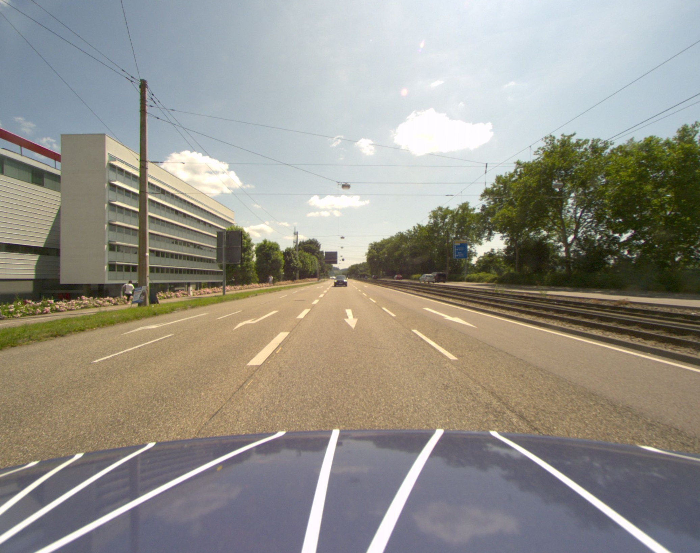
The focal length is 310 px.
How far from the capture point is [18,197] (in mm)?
50098

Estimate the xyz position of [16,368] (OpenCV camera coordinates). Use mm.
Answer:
(-6877, 1881, 5985)

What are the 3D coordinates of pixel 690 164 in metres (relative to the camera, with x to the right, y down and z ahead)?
(26.07, -8.56, 24.86)

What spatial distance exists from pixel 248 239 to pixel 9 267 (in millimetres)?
44948

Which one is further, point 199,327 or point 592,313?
point 592,313

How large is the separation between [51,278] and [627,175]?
84966 mm

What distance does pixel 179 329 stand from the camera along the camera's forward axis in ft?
33.4

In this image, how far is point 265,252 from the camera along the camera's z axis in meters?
49.9

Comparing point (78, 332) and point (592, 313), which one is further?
point (592, 313)

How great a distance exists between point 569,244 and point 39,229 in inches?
3296

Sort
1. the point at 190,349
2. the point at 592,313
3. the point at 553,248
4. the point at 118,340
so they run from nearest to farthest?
the point at 190,349 < the point at 118,340 < the point at 592,313 < the point at 553,248

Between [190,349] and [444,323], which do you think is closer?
[190,349]

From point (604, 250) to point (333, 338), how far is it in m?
34.7

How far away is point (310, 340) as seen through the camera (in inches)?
311

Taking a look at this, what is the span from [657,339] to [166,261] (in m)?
74.7

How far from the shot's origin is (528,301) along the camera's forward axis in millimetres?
16701

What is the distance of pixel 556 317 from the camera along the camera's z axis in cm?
1212

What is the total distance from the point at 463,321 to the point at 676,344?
4.91 m

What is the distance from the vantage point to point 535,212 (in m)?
32.6

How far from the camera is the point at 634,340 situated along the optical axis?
757cm

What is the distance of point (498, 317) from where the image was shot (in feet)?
36.3

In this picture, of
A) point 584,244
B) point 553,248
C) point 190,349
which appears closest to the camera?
point 190,349

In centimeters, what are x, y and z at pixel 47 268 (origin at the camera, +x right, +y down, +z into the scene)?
(-5708, -141, 5518)
